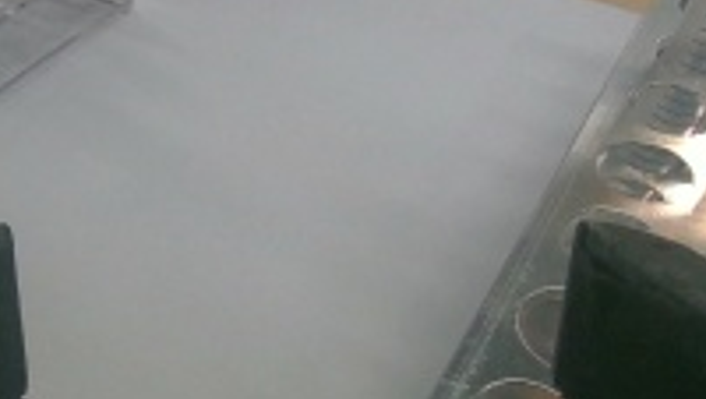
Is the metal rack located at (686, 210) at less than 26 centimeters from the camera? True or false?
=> True.
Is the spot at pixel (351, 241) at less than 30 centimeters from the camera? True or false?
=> True.
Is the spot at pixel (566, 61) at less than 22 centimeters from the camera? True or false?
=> False.
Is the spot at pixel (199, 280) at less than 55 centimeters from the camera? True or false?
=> True.
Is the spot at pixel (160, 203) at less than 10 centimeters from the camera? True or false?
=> False.
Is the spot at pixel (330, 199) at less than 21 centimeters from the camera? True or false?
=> False.
